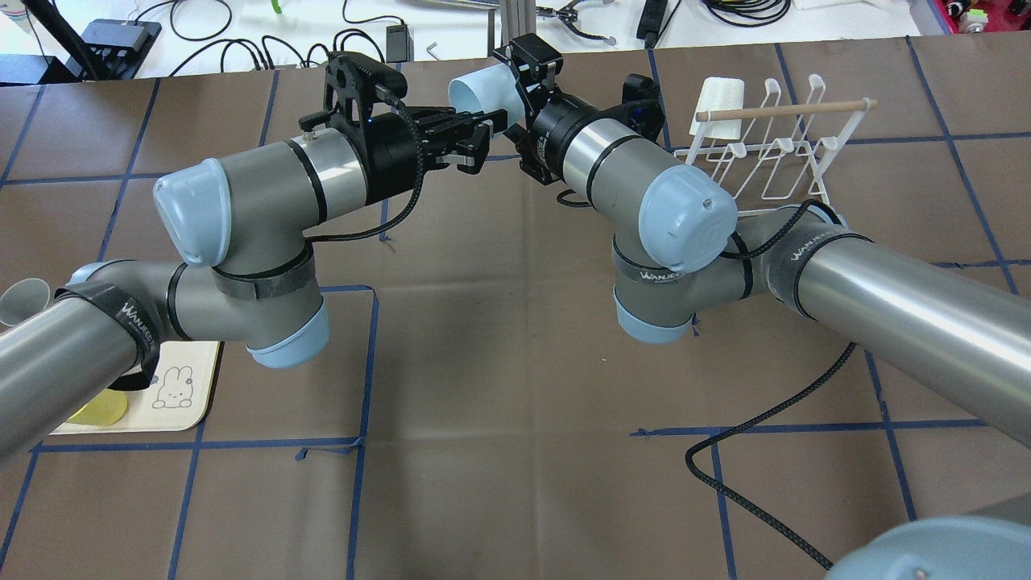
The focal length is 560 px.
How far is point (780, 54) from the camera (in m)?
1.05
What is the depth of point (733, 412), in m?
0.79
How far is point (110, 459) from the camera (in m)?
0.80
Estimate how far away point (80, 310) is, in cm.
43.3
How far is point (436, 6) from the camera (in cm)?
125.5
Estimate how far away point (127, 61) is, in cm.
122.9
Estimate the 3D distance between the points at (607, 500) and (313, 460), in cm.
41.0
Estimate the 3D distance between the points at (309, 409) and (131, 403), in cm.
26.8
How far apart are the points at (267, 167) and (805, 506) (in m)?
0.74
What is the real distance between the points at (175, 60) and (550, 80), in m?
1.07
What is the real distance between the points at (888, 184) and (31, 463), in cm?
137.2
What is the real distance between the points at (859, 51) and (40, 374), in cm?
126.1
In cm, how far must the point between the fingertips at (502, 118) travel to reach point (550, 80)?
7.9
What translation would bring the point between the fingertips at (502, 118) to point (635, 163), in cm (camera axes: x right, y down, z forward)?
11.3, 8.2, -14.8
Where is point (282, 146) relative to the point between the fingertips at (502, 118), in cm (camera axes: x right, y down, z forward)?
-17.5, 6.8, -15.0
